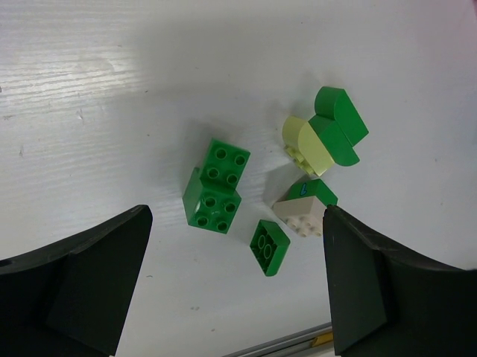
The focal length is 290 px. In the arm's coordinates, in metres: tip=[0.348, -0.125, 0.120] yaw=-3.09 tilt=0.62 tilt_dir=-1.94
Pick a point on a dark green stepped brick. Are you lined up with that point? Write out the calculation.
Dark green stepped brick: at (215, 186)
Going straight down, the gripper lands at: (201, 170)
Offset right in the picture ≈ 0.008 m
Offset up in the picture ≈ -0.010 m
Picture right, in the arm's axes = (cos(yaw), sin(yaw)) = (cos(-3.09), sin(-3.09)) = (-0.999, -0.052)
Picture up, in the arm's axes = (-sin(yaw), cos(yaw)) = (0.052, -0.999)
Move = offset right × picture right + offset up × picture up = 0.008 × (-0.999, -0.052) + (-0.010) × (0.052, -0.999) = (-0.009, 0.010) m
New position = tip + move = (0.348, -0.125) + (-0.009, 0.010) = (0.339, -0.115) m
Distance to move = √((-0.009)² + 0.010²) = 0.013 m
Lined up (within 0.02 m)? 0.013 < 0.02, so yes
